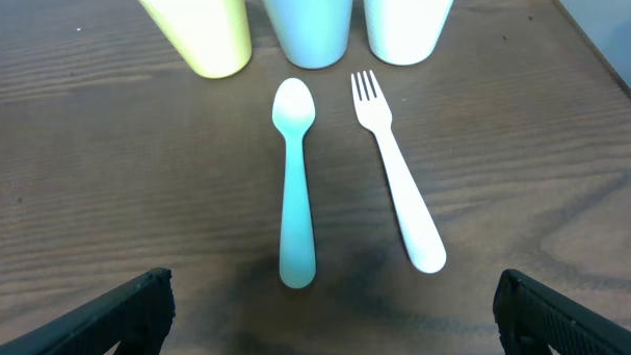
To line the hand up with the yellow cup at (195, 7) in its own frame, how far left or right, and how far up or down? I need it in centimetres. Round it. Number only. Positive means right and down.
(-9, -7)

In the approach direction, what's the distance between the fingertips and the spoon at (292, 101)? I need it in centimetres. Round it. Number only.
19

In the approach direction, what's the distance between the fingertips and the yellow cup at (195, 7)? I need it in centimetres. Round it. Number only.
18

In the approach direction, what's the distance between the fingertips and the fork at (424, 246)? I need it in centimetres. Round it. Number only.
9

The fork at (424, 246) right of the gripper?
yes

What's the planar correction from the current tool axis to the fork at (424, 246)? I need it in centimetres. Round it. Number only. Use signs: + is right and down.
(6, 6)

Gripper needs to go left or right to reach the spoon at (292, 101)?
left

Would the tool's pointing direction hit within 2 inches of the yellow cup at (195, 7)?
no

